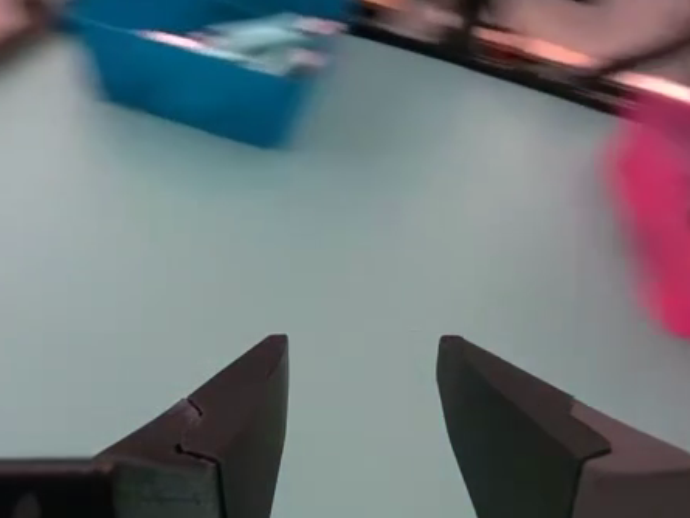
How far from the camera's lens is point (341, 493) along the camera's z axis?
0.776 feet

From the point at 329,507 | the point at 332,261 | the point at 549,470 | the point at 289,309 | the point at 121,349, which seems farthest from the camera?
the point at 332,261

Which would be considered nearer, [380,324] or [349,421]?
[349,421]

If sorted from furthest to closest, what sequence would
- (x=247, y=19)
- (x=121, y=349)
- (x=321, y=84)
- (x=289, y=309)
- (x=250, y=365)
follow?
(x=247, y=19) > (x=321, y=84) > (x=289, y=309) > (x=121, y=349) > (x=250, y=365)

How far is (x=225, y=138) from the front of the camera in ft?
1.299

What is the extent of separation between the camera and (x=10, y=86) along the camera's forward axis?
0.378 metres

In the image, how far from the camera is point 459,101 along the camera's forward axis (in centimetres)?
52.1

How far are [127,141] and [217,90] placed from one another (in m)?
0.077

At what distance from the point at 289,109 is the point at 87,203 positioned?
15.7 centimetres

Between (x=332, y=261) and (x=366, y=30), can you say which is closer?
(x=332, y=261)

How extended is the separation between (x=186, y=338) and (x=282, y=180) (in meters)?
0.153

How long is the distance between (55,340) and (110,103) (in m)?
0.220

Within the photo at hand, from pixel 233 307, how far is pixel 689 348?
1.035 ft

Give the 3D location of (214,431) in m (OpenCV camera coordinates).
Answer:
(-0.017, 0.022, 0.063)

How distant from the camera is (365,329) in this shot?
305mm

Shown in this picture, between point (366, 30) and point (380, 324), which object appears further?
point (366, 30)

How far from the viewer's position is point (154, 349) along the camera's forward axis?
0.263 meters

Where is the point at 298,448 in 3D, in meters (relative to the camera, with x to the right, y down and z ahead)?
(-0.023, 0.094, 0.246)

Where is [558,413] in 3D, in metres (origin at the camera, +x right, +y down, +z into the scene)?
(0.030, 0.022, 0.071)

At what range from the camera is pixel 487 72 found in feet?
1.898

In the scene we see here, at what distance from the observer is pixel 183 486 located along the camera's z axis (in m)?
0.046

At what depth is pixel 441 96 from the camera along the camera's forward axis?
20.44 inches

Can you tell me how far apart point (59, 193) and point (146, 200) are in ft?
0.180
